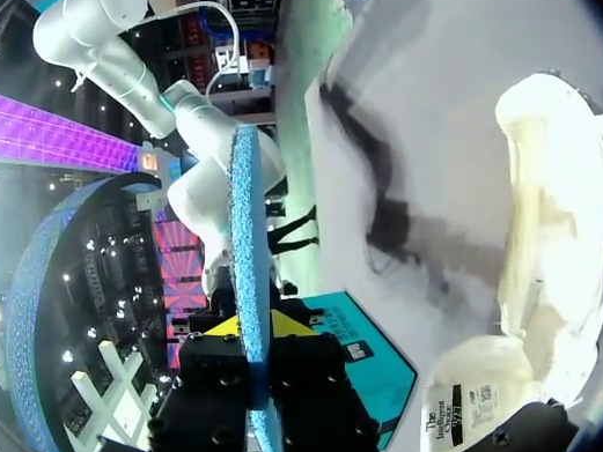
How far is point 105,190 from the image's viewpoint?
3.760 meters

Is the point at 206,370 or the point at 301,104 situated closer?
the point at 206,370

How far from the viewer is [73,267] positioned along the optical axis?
10.480ft

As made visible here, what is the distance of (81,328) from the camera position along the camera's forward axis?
10.130 feet

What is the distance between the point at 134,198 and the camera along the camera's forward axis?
5.565m

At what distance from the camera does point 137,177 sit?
15.852ft

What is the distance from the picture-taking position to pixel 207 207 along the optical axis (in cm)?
31.1

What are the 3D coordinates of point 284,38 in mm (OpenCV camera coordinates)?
(-213, -3533, 3633)

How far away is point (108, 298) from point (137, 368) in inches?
73.73

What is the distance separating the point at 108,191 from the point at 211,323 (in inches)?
211.26

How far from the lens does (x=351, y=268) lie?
610 mm

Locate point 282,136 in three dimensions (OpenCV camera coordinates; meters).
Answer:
(-0.389, -2.011, 5.276)

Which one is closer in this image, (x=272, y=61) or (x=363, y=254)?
(x=363, y=254)

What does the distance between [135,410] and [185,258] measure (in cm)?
448.6

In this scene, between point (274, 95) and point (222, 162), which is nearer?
point (222, 162)

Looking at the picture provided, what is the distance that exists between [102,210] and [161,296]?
121.65 inches

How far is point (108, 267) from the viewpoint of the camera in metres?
4.327

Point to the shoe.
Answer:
(554,236)
